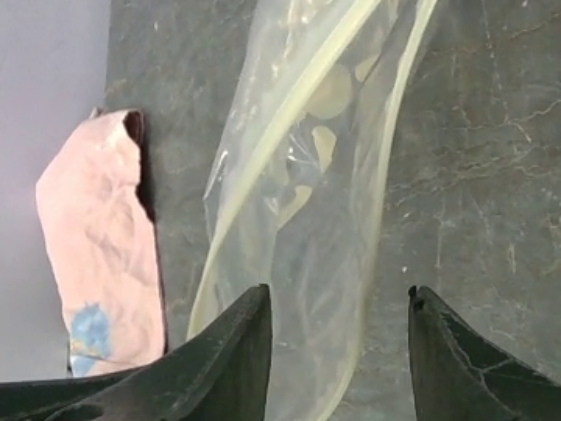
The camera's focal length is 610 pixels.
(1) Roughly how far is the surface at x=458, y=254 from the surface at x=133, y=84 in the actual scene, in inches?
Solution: Approximately 18.2 inches.
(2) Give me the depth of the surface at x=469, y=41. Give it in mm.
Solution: 269 millimetres.
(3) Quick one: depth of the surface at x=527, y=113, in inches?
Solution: That's 9.5 inches.
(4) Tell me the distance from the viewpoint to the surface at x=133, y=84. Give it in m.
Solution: Depth: 0.643 metres.
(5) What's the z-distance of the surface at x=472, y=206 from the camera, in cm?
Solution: Around 26.5 centimetres.
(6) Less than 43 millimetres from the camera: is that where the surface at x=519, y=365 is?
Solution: No
